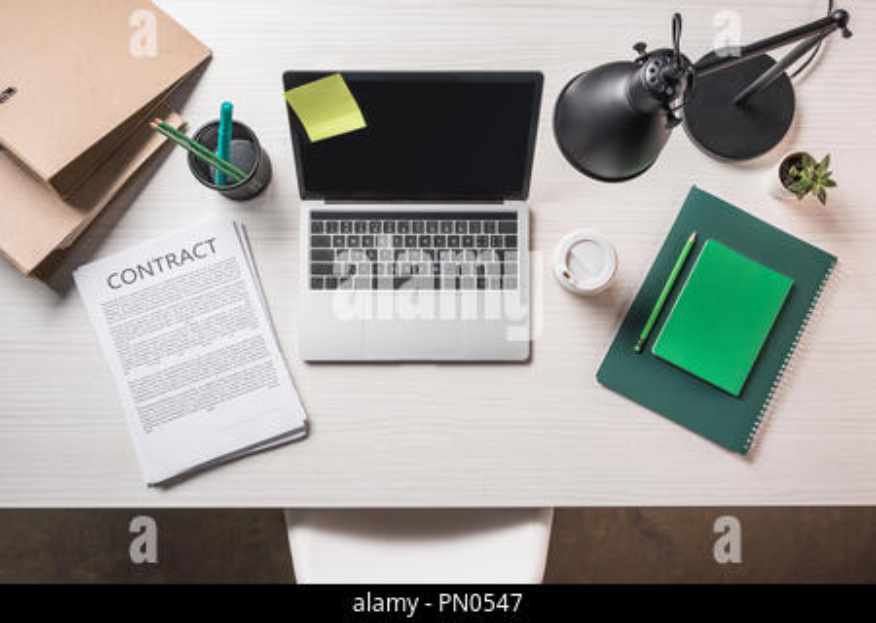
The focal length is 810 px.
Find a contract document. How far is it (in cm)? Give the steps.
Position in the image: (191, 349)
Endpoints: (154, 240), (230, 458)
Apparent size = sqrt((230 - 154)**2 + (458 - 240)**2) = 231 px
Actual size ~ 29.9 cm
Depth = focal length * actual size / apparent size = 810 * 29.9 / 231 = 104.8 cm
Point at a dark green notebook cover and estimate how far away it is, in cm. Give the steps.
Position in the image: (773, 353)
Endpoints: (672, 419), (766, 222)
Apparent size = sqrt((766 - 672)**2 + (419 - 222)**2) = 218 px
Actual size ~ 28.5 cm
Depth = focal length * actual size / apparent size = 810 * 28.5 / 218 = 105.9 cm
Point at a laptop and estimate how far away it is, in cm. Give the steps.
Position in the image: (419, 219)
Endpoints: (390, 361), (450, 73)
Apparent size = sqrt((450 - 390)**2 + (361 - 73)**2) = 294 px
Actual size ~ 38.1 cm
Depth = focal length * actual size / apparent size = 810 * 38.1 / 294 = 105.0 cm
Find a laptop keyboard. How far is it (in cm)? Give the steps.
Position in the image: (413, 252)
Endpoints: (310, 250), (518, 252)
Apparent size = sqrt((518 - 310)**2 + (252 - 250)**2) = 208 px
Actual size ~ 27.0 cm
Depth = focal length * actual size / apparent size = 810 * 27.0 / 208 = 105.1 cm
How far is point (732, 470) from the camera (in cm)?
105.4
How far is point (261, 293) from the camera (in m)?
1.067
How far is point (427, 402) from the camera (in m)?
1.059
